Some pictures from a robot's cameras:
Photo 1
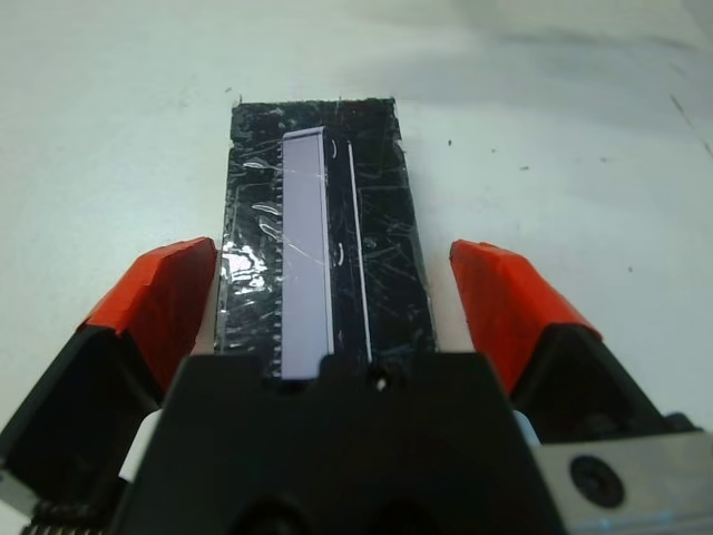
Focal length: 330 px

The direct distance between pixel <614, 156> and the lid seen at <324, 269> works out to 5.5 in.
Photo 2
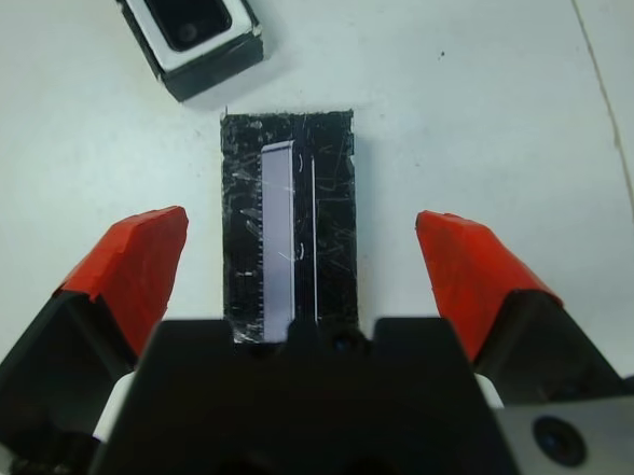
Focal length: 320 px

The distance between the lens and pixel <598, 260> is 6.3 in.
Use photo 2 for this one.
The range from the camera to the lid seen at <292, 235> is 5.2 in.
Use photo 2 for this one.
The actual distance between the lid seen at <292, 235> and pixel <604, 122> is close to 6.4 in.
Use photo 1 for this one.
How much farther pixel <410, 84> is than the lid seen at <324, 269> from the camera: 2.3 in.
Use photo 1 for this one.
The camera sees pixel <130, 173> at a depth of 5.1 in.
